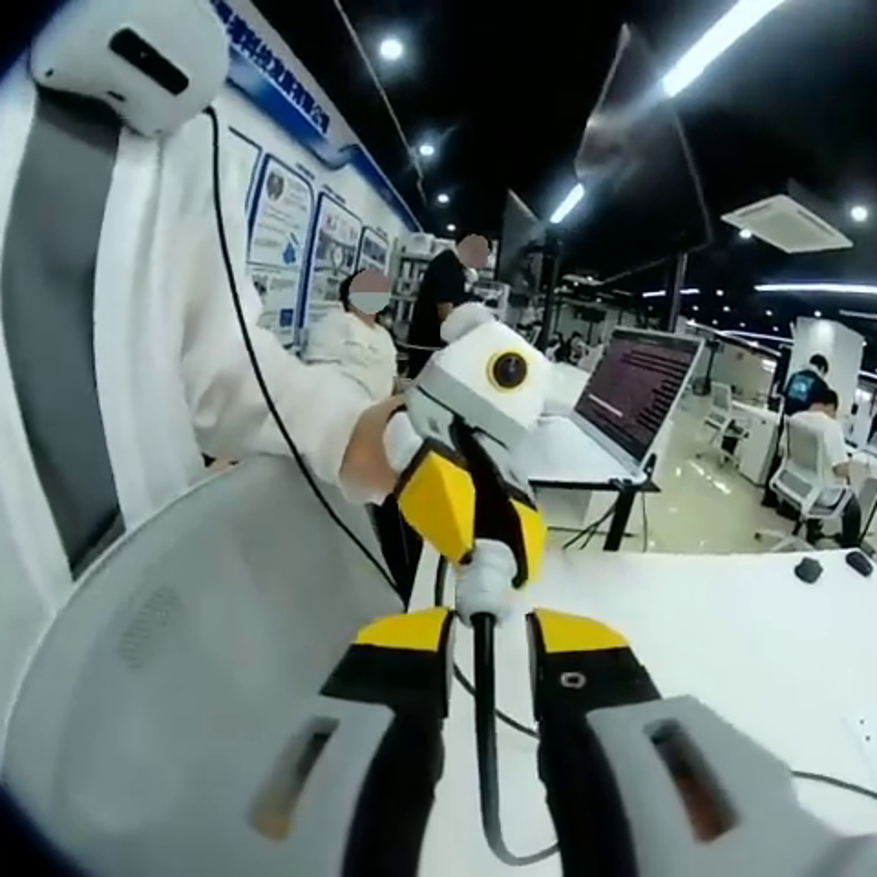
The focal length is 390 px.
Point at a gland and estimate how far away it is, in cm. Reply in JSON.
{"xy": [485, 581], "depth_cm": 11.9}
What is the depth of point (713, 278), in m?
4.904
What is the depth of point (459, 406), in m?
0.235
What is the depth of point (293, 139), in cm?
158.2
